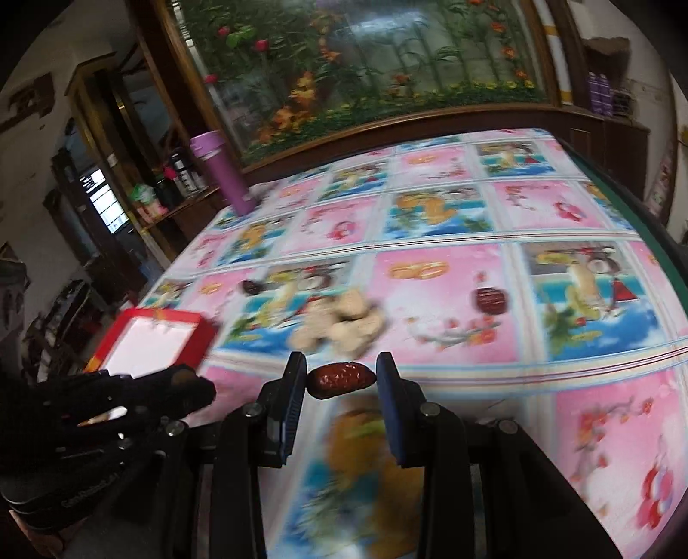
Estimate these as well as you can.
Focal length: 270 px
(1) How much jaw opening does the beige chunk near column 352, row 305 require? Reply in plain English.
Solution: Around 0.8 in, I'd say.
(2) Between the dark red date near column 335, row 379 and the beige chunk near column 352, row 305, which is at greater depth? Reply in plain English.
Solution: The beige chunk is more distant.
